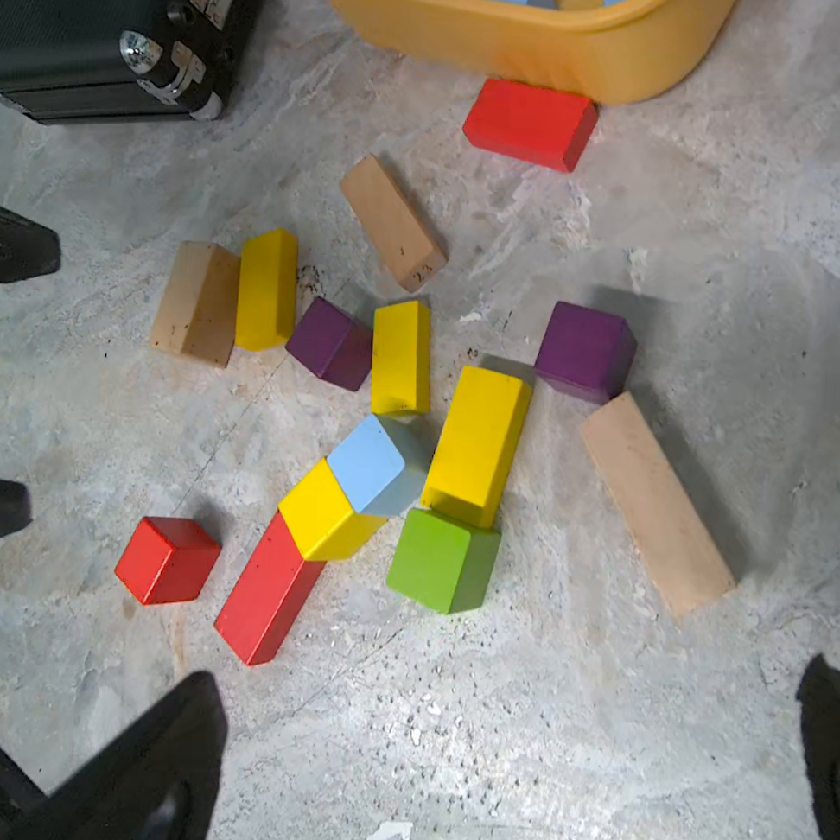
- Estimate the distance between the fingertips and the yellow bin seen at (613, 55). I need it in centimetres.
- approximately 22.4 centimetres
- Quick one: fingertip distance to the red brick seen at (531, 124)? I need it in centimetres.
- approximately 24.4 centimetres
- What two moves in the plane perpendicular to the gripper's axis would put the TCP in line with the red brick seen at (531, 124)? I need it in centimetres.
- right by 1.4 centimetres, up by 6.2 centimetres
